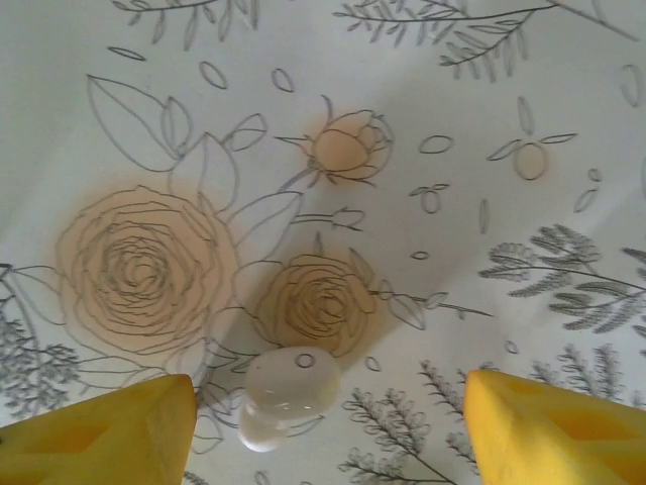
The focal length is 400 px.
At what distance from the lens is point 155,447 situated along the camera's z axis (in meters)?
0.075

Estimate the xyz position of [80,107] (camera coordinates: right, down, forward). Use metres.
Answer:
(-0.054, -0.030, 0.086)

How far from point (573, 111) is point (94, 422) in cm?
12.8

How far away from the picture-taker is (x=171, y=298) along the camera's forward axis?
92mm

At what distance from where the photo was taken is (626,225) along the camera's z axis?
10.5 centimetres

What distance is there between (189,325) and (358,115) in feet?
0.210

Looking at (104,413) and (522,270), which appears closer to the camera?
(104,413)

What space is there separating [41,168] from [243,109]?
4.6 centimetres

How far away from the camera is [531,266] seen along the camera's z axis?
10.3 centimetres

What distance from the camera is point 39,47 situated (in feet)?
0.276

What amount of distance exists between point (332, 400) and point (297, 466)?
0.064ft

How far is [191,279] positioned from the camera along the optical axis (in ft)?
0.303

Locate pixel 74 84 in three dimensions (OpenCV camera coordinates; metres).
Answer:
(-0.055, -0.035, 0.086)

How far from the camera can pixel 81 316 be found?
0.296ft

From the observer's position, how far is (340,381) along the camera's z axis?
9.9 cm

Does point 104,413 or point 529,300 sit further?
point 529,300

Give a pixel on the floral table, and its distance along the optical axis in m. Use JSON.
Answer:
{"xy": [455, 152], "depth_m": 0.097}
